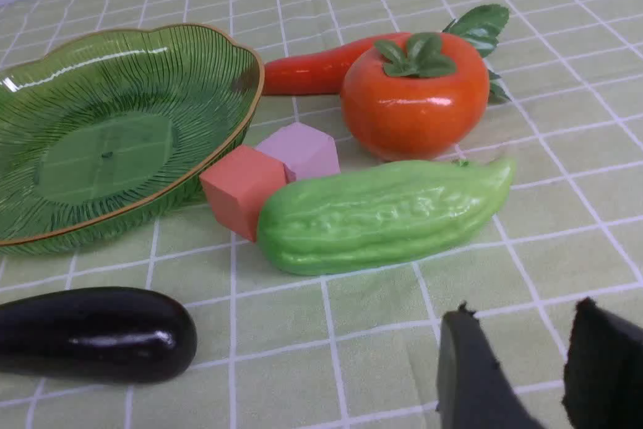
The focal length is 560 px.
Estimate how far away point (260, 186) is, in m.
0.30
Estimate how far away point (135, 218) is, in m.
0.31
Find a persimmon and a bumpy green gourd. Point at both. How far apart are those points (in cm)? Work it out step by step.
Persimmon: at (416, 81), depth ≈ 30.3 cm
Bumpy green gourd: at (386, 214), depth ≈ 25.6 cm
Difference in the image plane ≈ 7.6 cm
Depth difference = 30.3 - 25.6 = 4.7 cm
Distance = √(difference in the image plane² + depth difference²) = √(7.6² + 4.7²) = 8.9 cm
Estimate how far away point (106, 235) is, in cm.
31.6
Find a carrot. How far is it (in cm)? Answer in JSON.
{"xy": [309, 73], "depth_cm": 40.4}
